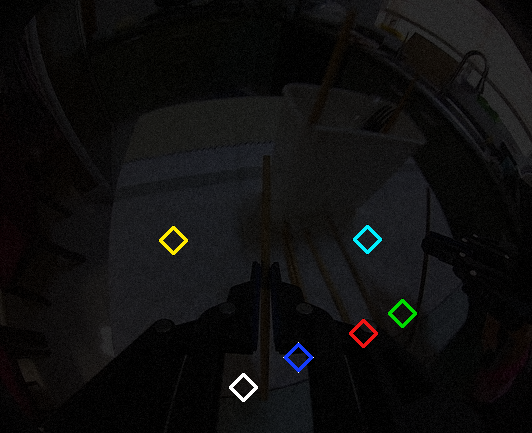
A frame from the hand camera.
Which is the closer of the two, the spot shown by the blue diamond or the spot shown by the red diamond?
The spot shown by the red diamond

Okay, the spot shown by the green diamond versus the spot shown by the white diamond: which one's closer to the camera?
The spot shown by the white diamond

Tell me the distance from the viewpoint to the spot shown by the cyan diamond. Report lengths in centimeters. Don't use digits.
Twenty-seven centimetres

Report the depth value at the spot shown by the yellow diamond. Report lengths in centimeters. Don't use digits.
Twenty-four centimetres

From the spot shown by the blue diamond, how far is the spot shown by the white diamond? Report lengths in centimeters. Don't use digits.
Seven centimetres

